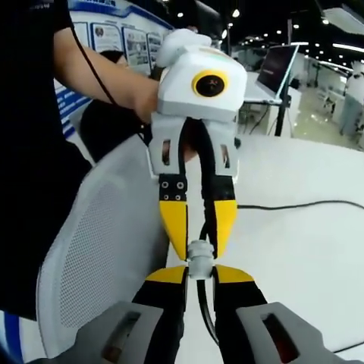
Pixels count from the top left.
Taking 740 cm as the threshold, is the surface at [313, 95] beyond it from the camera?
no
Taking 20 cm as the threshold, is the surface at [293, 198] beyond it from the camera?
yes
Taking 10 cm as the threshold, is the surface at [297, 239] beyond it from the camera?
yes
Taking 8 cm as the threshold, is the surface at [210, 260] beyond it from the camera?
yes
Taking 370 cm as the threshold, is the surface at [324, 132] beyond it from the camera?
no
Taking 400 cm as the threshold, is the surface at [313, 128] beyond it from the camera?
no
